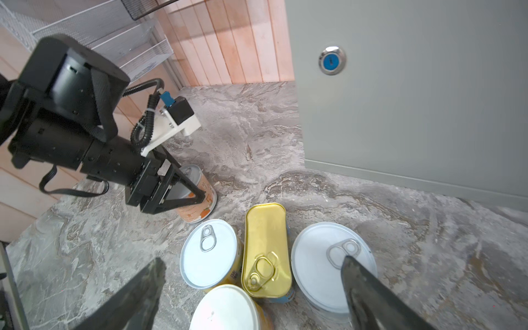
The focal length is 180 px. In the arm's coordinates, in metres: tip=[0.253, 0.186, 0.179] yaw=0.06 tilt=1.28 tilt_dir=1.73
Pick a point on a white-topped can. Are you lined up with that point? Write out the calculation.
White-topped can: at (325, 241)
Going straight down, the gripper lands at: (296, 318)
Offset right in the image ≈ 0.048 m
Offset up in the image ≈ 0.048 m
Image right, in the arm's axes = (cos(yaw), sin(yaw)) = (cos(0.06), sin(0.06)) = (0.998, 0.060)
Image up, in the arm's axes = (-sin(yaw), cos(yaw)) = (-0.060, 0.998)
Move = offset right · image right + offset up · image up = 0.048 · (0.998, 0.060) + 0.048 · (-0.060, 0.998) = (0.045, 0.051) m
New position = tip + move = (0.253, 0.186) + (0.045, 0.051) = (0.298, 0.237) m
Distance to move = √(0.045² + 0.051²) = 0.068 m
Lined up (within 0.02 m)? 0.068 ≥ 0.02, so no
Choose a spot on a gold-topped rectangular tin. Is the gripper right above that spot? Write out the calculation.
Gold-topped rectangular tin: at (266, 272)
Going straight down, the gripper lands at: (296, 318)
Offset right in the image ≈ -0.019 m
Offset up in the image ≈ 0.032 m
Image right, in the arm's axes = (cos(yaw), sin(yaw)) = (cos(0.06), sin(0.06)) = (0.998, 0.060)
Image up, in the arm's axes = (-sin(yaw), cos(yaw)) = (-0.060, 0.998)
Move = offset right · image right + offset up · image up = -0.019 · (0.998, 0.060) + 0.032 · (-0.060, 0.998) = (-0.021, 0.031) m
New position = tip + move = (0.253, 0.186) + (-0.021, 0.031) = (0.232, 0.217) m
Distance to move = √((-0.021)² + 0.031²) = 0.037 m
Lined up (within 0.02 m)? 0.037 ≥ 0.02, so no
